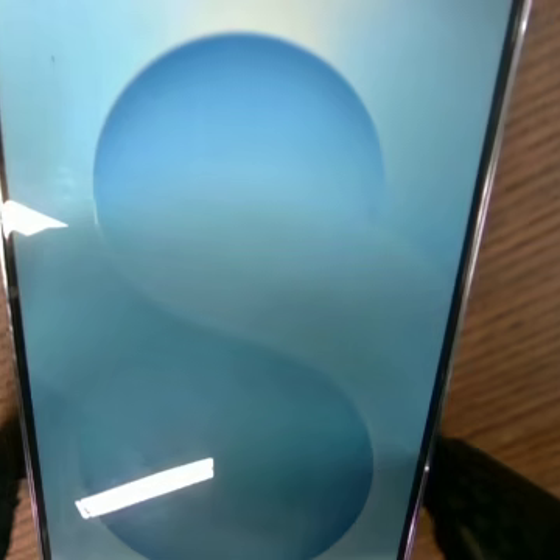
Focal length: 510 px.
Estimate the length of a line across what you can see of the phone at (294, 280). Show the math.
Actual size ≈ 6.9 cm
Endpoints: (5, 280), (469, 280)
Size in the image = 469 - 5 = 464 px
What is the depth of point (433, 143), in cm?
6.8
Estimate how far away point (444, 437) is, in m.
0.094
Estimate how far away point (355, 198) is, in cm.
7.0
